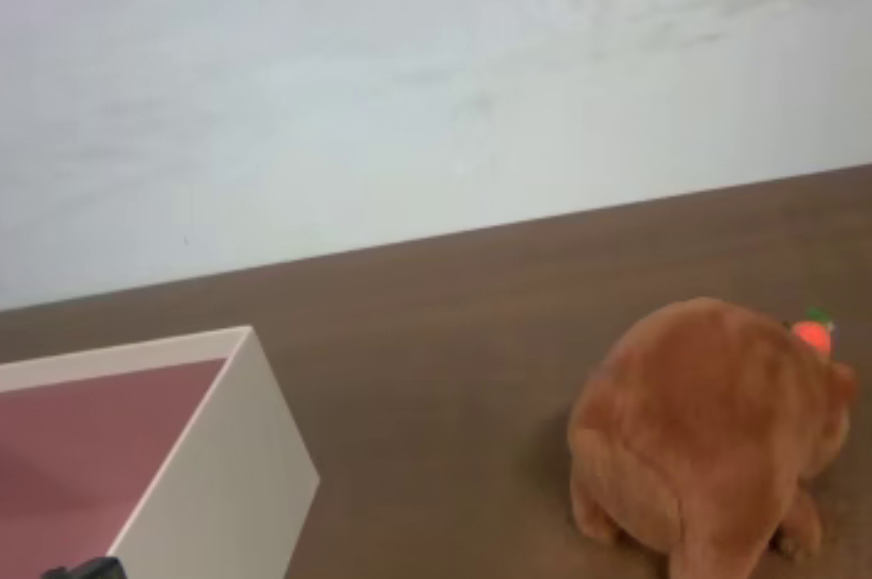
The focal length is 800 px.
How far back from the lens is the brown plush? (Unit: inches) Reply in plain English. -> The brown plush is at a depth of 10.9 inches.
2 inches of clearance, enough for the brown plush? (yes/no) -> no
